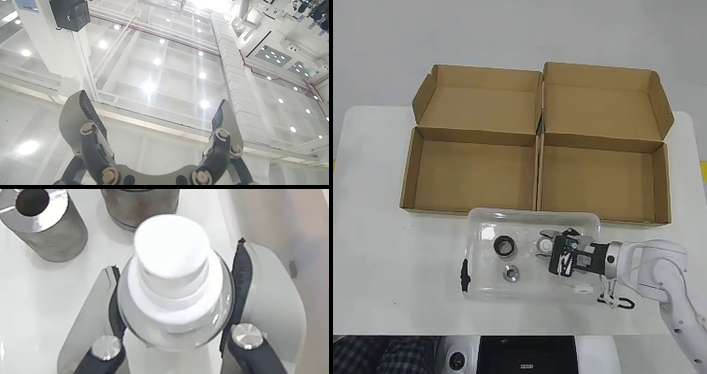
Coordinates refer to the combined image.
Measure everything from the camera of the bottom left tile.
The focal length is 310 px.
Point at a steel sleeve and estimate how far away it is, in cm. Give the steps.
Location: (41, 216)
Edges: (23, 240), (67, 191)
Apparent size = sqrt((67 - 23)^2 + (240 - 191)^2) = 66 px
Actual size: about 3.6 cm
Distance from the camera = focal length * actual size / apparent size = 310 * 3.6 / 66 = 16.9 cm
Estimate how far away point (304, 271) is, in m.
0.149
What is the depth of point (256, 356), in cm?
8.3
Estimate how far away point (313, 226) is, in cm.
13.6
